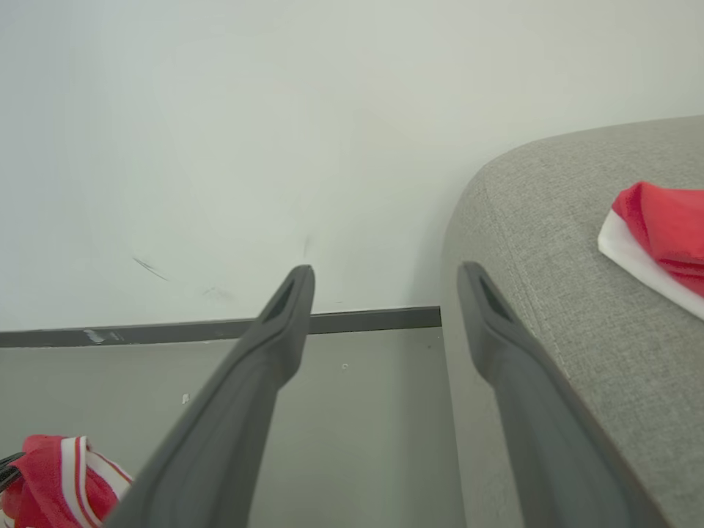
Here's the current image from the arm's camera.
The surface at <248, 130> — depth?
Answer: 397 millimeters.
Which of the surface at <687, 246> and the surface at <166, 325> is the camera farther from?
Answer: The surface at <166, 325>.
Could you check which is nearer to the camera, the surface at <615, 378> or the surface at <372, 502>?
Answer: The surface at <615, 378>.
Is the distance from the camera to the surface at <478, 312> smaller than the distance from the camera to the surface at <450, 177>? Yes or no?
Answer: Yes.
